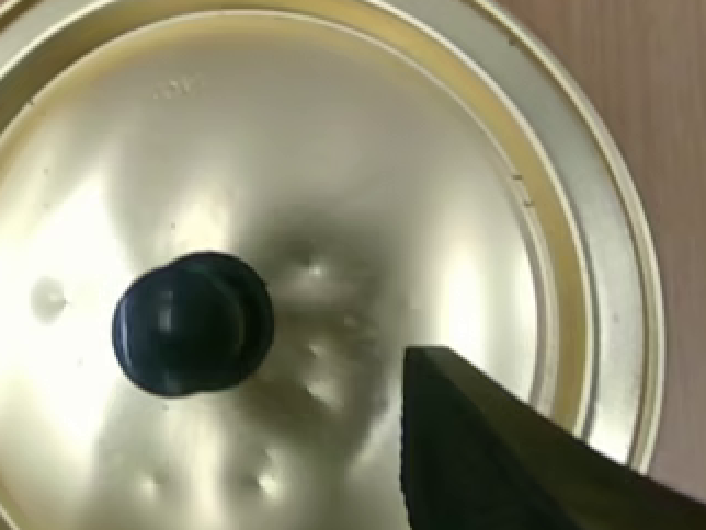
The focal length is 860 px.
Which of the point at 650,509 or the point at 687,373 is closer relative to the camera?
the point at 650,509

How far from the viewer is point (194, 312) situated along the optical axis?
0.491 feet

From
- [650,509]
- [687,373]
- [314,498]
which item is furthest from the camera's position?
[687,373]

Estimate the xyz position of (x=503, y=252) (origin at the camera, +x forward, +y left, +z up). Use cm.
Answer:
(17.6, -3.0, 0.3)

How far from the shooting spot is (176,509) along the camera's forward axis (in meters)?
0.175

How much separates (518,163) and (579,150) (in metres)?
0.012

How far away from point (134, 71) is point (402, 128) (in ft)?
0.196

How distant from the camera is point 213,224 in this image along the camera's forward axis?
175 mm

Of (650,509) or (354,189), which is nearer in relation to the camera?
(650,509)

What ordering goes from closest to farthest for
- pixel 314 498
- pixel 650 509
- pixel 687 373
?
pixel 650 509 → pixel 314 498 → pixel 687 373

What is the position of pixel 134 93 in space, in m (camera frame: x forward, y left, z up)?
(0.180, 0.048, 0.038)

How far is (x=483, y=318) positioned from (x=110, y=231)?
0.259ft

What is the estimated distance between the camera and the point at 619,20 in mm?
241

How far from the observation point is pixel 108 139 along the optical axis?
18.0 cm

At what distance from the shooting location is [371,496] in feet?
0.565

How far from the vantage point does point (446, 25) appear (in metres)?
0.173

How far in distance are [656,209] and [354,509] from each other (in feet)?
0.405

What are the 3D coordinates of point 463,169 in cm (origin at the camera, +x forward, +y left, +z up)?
(17.5, -2.2, 2.0)

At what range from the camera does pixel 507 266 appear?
0.578 ft

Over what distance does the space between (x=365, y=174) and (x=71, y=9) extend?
0.248ft

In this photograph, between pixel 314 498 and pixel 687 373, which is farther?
pixel 687 373

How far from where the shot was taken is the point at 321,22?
17.7 cm

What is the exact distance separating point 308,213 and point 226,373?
0.122ft
